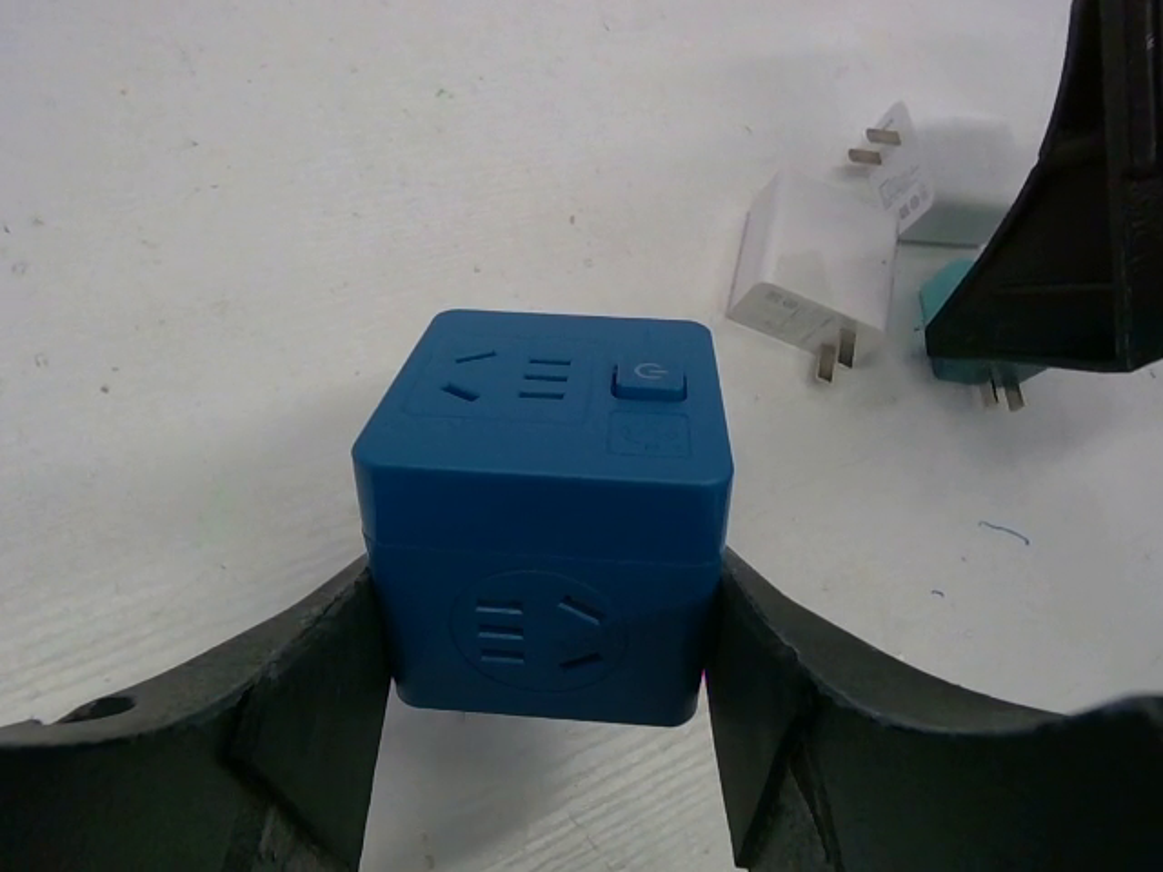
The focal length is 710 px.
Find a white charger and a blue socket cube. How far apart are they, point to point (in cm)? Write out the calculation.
White charger: at (813, 273), depth ≈ 25.4 cm
Blue socket cube: at (542, 455), depth ≈ 10.8 cm
Gap across the image ≈ 10.7 cm
Depth gap = 25.4 - 10.8 = 14.6 cm
Total distance = √(gap across the image² + depth gap²) = √(10.7² + 14.6²) = 18.1 cm
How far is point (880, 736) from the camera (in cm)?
6.0
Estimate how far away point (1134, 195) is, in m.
0.18
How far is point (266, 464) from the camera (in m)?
0.21
